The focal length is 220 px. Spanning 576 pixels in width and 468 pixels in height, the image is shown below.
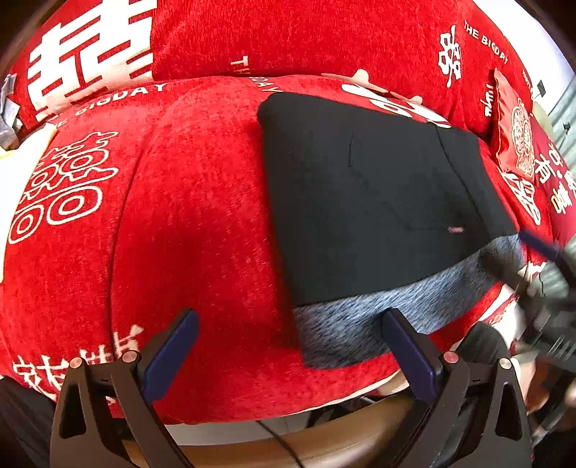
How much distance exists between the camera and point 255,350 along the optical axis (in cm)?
14.2

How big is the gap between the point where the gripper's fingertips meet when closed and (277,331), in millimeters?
33

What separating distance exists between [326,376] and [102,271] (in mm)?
211

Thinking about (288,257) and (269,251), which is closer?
(288,257)

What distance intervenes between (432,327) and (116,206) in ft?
0.964

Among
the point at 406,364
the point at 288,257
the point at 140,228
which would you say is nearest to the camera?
the point at 406,364

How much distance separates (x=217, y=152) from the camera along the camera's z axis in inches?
8.00

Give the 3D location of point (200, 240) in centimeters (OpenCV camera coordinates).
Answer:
(-6.9, -0.3, 16.1)

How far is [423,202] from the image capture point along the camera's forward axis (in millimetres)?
138

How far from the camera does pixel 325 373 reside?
15.2 cm

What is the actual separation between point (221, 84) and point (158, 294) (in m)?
0.377

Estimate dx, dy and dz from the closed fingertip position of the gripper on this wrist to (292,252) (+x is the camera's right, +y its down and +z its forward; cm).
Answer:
(0.2, -3.0, 0.1)

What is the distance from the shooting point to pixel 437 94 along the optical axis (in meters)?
0.406

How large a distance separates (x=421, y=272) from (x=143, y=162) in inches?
11.35

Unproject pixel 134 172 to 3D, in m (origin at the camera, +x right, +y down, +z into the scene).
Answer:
(-0.180, -0.083, 0.200)

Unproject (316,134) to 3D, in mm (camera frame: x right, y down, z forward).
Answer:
(19, -78, 143)

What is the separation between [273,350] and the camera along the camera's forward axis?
0.144 meters

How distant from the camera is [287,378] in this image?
0.474 ft

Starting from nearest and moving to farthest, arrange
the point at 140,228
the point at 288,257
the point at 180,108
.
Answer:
the point at 288,257, the point at 140,228, the point at 180,108

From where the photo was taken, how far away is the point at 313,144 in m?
0.141

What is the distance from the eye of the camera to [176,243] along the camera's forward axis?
0.159 m

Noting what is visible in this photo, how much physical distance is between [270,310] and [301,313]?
0.133 feet

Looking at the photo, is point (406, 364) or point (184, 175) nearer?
point (406, 364)

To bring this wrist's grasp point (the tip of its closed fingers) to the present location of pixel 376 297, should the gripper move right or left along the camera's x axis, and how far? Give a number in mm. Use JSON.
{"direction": "right", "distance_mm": 46}

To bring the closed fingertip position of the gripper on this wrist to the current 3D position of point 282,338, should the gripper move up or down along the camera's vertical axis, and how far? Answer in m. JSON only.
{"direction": "down", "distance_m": 0.032}

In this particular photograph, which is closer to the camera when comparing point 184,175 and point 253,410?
point 253,410

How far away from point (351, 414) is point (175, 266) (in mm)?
233
